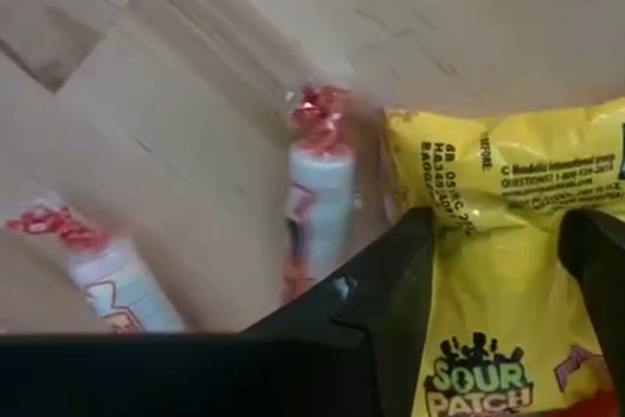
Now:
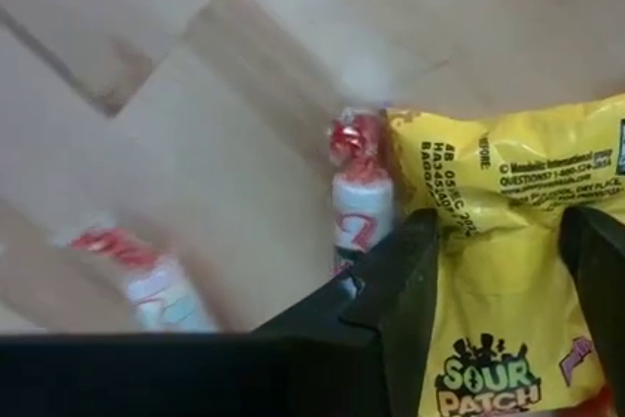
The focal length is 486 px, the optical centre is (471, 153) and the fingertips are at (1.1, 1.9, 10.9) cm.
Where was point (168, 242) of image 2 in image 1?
[119, 222]
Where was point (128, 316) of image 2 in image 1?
[79, 300]
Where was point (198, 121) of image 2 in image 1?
[146, 94]
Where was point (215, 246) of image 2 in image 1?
[169, 225]
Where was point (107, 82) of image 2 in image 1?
[49, 55]
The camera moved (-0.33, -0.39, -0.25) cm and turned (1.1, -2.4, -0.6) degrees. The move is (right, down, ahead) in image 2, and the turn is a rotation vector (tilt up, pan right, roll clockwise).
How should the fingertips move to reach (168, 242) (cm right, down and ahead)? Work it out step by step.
In image 1: (119, 222)
Lens distortion: small
With the camera's turn undone = (119, 222) rotated by (-1.1, 2.4, 0.6) degrees = (147, 226)
Disparity in x = 147 - 168 = -21 px
Pixels from centre = 147 - 471 = -324 px
Depth = (focal length · move right - pixels from centre · move ahead) / disparity = (486 · (-0.33) - (-324) · (-0.25)) / (-21) = (-160.38 - 81) / (-21) = -241.38 / (-21) = 11.5 cm
Right of the camera = (x - centre x) · depth / focal length = (168 - 471) · 11.5 / 486 = -7.2 cm
Down from the camera = (y - centre y) · depth / focal length = (242 - 153) · 11.5 / 486 = 2.1 cm
From the fingertips = (right, down, depth) - fingertips = (-7.2, 2.1, 11.5) - (1.1, 1.9, 10.9) = (-8.3, 0.2, 0.6) cm
Is that point where the fingertips would close? no
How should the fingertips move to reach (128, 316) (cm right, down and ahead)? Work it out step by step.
In image 1: (79, 300)
Lens distortion: small
With the camera's turn undone = (79, 300) rotated by (-1.1, 2.4, 0.6) degrees = (108, 301)
Disparity in x = 108 - 128 = -20 px
Pixels from centre = 108 - 471 = -363 px
Depth = (focal length · move right - pixels from centre · move ahead) / disparity = (486 · (-0.33) - (-363) · (-0.25)) / (-20) = (-160.38 - 90.75) / (-20) = -251.13 / (-20) = 12.6 cm
Right of the camera = (x - centre x) · depth / focal length = (128 - 471) · 12.6 / 486 = -8.9 cm
Down from the camera = (y - centre y) · depth / focal length = (316 - 153) · 12.6 / 486 = 4.2 cm
From the fingertips = (right, down, depth) - fingertips = (-8.9, 4.2, 12.6) - (1.1, 1.9, 10.9) = (-10.0, 2.3, 1.7) cm
Is that point where the fingertips would close? no
